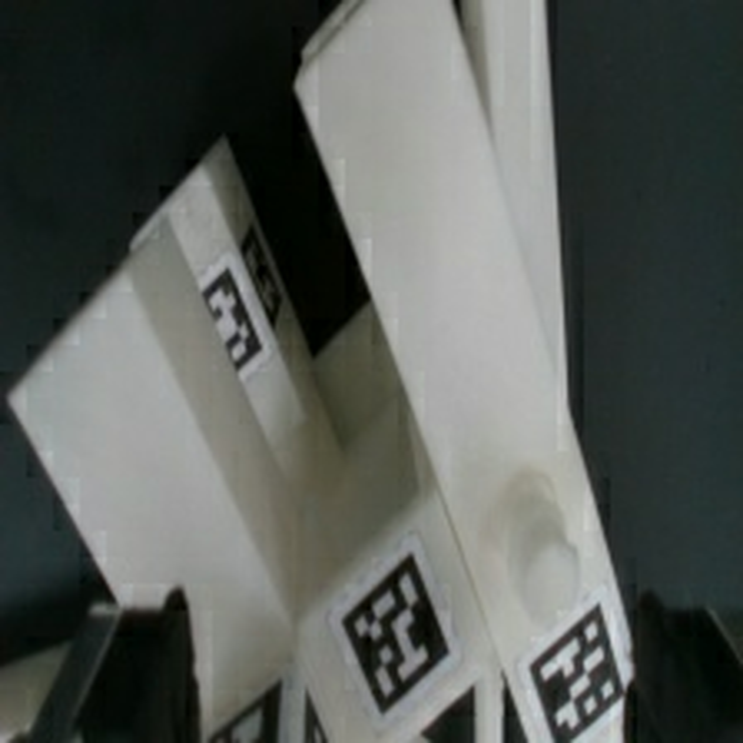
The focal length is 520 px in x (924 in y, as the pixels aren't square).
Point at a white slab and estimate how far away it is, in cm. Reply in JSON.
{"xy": [389, 104], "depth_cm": 9.9}
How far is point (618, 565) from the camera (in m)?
0.25
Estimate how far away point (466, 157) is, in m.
0.10
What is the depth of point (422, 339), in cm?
10.8
